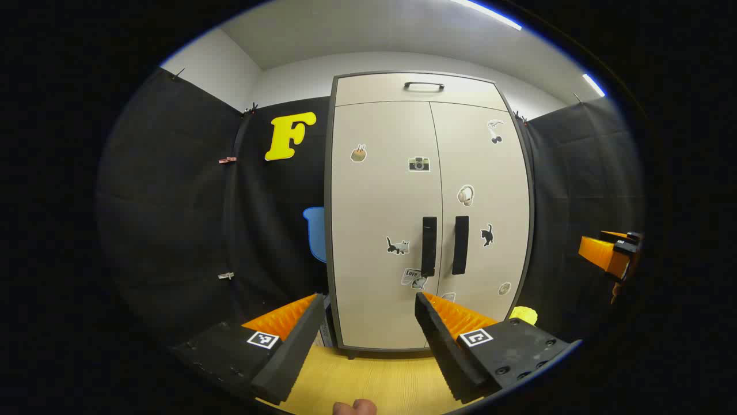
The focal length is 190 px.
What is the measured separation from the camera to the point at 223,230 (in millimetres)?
792

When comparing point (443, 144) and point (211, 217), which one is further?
point (211, 217)

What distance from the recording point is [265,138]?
2.854ft

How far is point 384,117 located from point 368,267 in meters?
0.41

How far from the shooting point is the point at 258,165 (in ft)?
2.84

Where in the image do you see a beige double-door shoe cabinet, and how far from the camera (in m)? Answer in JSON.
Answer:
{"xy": [428, 207], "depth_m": 0.387}

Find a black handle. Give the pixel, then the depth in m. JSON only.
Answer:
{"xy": [424, 84], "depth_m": 0.391}

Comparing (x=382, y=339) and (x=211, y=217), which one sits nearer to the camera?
(x=382, y=339)

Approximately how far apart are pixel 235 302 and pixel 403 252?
41.71 inches

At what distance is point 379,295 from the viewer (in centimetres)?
40.8

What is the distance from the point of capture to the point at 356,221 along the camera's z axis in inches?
16.35

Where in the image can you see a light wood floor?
[368,380]

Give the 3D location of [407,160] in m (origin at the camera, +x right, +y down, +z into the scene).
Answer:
(0.095, -0.127, 0.397)

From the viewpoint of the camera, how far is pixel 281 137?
0.87m

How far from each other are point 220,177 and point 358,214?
901mm

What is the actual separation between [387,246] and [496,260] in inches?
11.24

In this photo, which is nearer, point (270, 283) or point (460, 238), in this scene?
point (460, 238)

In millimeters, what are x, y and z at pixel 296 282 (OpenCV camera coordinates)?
(-375, 441, 874)

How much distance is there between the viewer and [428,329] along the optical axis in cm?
9.4

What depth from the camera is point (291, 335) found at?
7.5cm
